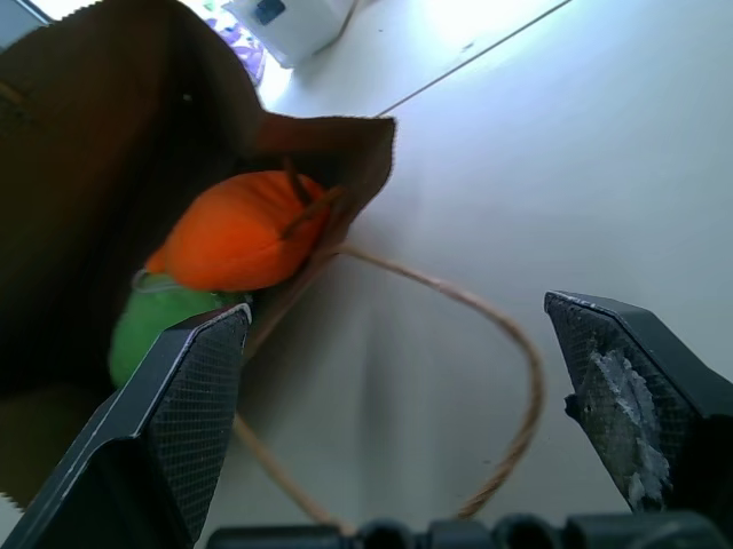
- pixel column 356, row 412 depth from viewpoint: 188 millimeters.
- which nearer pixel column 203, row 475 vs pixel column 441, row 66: Pixel column 203, row 475.
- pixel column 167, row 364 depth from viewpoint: 70 millimeters.
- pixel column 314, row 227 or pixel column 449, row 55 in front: Pixel column 314, row 227.
